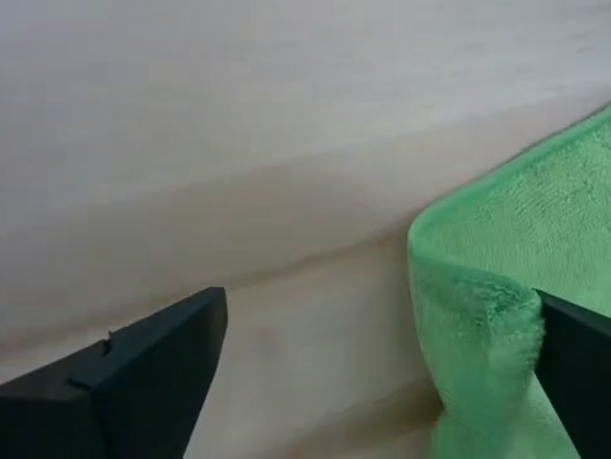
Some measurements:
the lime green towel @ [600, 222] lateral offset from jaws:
Right 9.1 cm.
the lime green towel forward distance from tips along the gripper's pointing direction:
5.3 cm.
